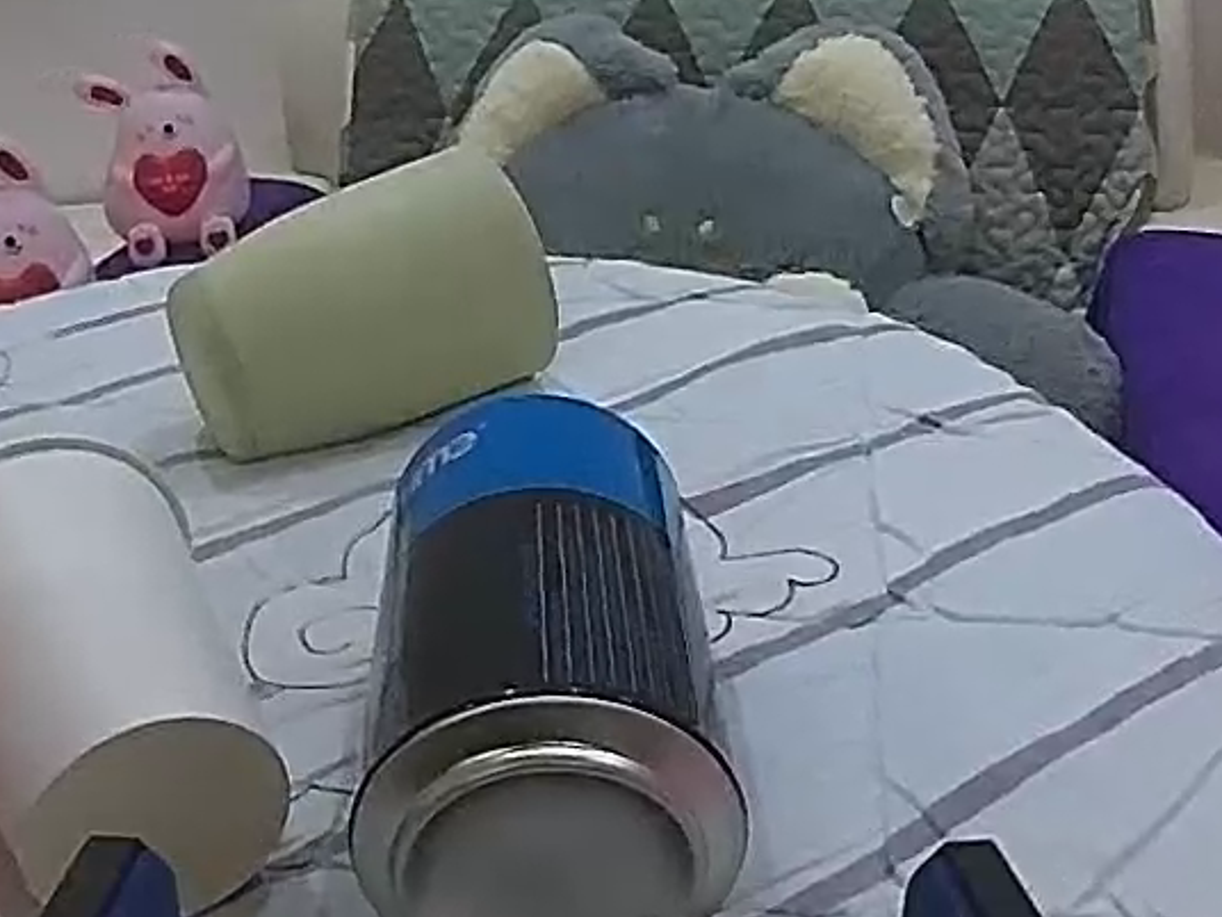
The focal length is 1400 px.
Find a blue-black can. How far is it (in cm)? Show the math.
Location: (550, 685)
Edges: (374, 664), (720, 713)
Size in pixels = sqrt((720 - 374)^2 + (713 - 664)^2) = 349 px
Real size: about 5.8 cm
Depth = focal length * real size / size in pixels = 1400 * 5.8 / 349 = 23.3 cm
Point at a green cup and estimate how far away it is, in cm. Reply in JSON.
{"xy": [361, 309], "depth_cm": 39.2}
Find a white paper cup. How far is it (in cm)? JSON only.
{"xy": [94, 651], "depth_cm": 24.1}
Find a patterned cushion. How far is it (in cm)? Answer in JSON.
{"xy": [744, 23], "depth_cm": 103.6}
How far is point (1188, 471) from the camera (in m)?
0.667
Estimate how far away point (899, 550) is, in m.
0.340
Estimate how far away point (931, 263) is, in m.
0.958
